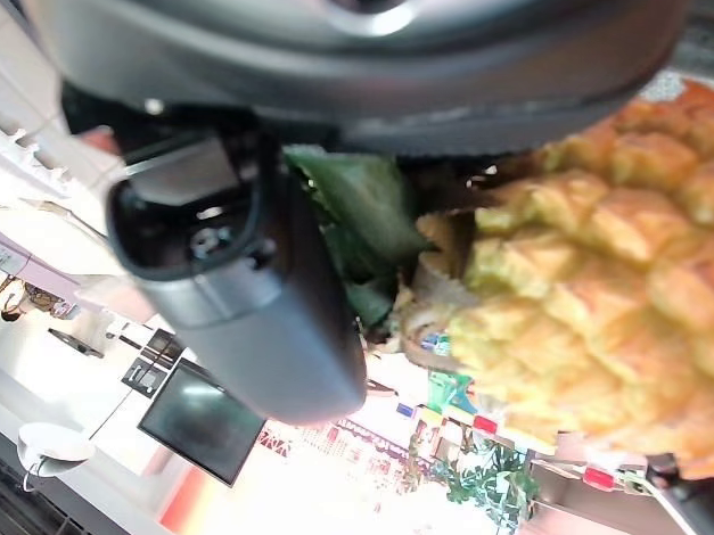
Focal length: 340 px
what is distance of the spot at 465,223 to the camera
(1) 8.2 centimetres (2) 14.5 centimetres
Answer: 1
Is the spot at 349,380 farther from the camera than the spot at 575,128, or is it the other way around?
(1) the spot at 349,380 (2) the spot at 575,128
Answer: 1
From the camera, how far is the spot at 564,301?
(1) 13.1 centimetres (2) 7.0 centimetres
Answer: 2
